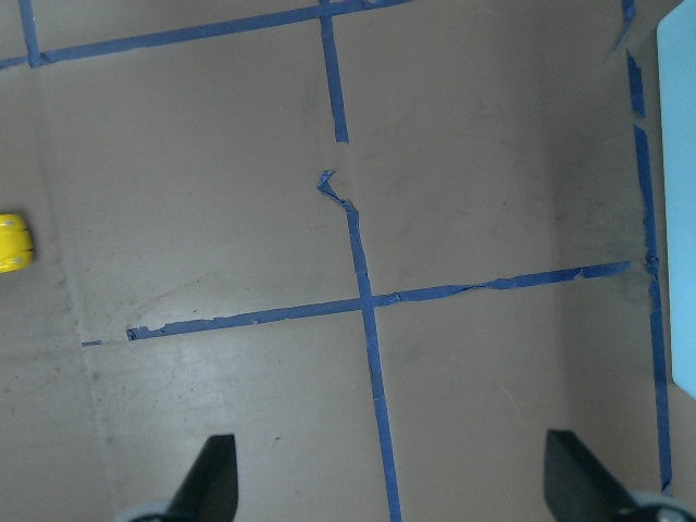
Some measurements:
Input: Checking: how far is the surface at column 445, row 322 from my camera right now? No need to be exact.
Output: The distance from the camera to the surface at column 445, row 322 is 43 cm.
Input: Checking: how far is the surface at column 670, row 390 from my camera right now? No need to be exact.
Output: The distance from the camera to the surface at column 670, row 390 is 43 cm.
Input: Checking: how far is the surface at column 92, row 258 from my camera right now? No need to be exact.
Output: The distance from the camera to the surface at column 92, row 258 is 43 cm.
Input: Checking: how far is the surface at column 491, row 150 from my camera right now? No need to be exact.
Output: The distance from the camera to the surface at column 491, row 150 is 41 cm.
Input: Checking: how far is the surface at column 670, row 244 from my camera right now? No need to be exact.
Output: The distance from the camera to the surface at column 670, row 244 is 41 cm.
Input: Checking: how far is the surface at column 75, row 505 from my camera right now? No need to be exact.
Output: The distance from the camera to the surface at column 75, row 505 is 46 cm.
